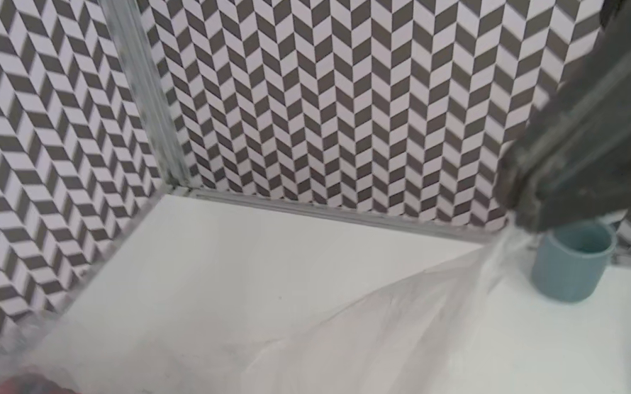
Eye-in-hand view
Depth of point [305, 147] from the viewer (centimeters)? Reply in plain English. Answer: From where the picture was taken, point [305, 147] is about 69.9 cm away.
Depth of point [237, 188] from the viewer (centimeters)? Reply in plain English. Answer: From where the picture was taken, point [237, 188] is about 78.1 cm away.
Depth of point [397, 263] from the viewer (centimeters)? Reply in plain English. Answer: From where the picture was taken, point [397, 263] is about 59.6 cm away.
